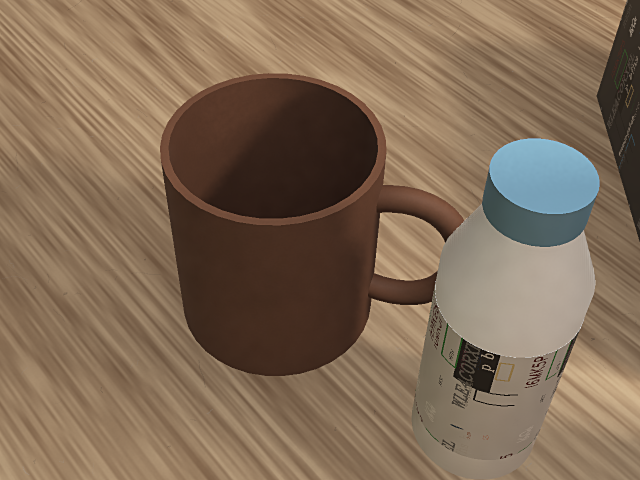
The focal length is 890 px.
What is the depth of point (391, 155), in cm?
44.4
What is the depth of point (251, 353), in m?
0.34
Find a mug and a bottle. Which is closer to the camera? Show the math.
Mug: at (291, 265), depth ≈ 30.6 cm
Bottle: at (506, 311), depth ≈ 25.7 cm
Compare the depths: 25.7 < 30.6
Closer: bottle
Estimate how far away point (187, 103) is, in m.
0.33
